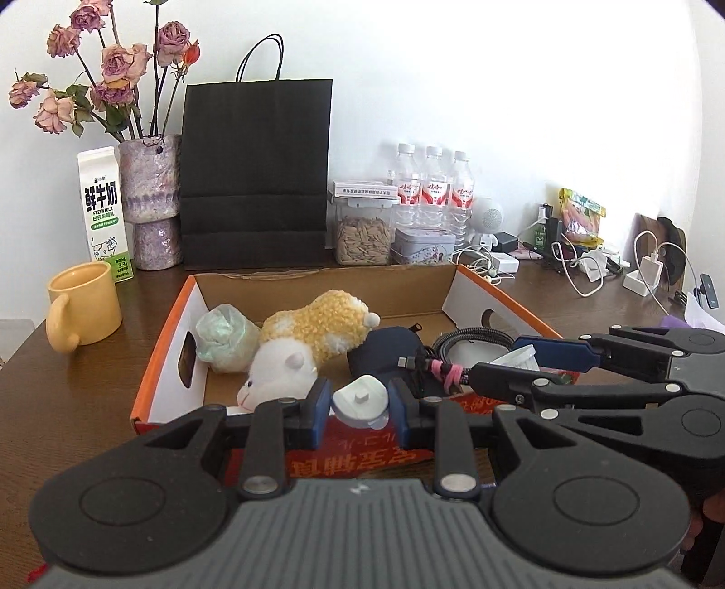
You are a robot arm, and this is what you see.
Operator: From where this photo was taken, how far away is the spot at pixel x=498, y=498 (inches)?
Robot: Around 2.0 in.
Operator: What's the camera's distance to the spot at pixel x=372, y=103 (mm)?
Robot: Around 588 mm.
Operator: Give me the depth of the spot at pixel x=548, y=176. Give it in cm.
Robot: Around 73.3 cm.
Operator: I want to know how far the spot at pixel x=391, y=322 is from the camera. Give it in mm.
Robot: Around 418 mm.
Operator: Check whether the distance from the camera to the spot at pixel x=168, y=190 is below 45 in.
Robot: Yep.
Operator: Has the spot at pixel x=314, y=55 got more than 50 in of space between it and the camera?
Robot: Nope.
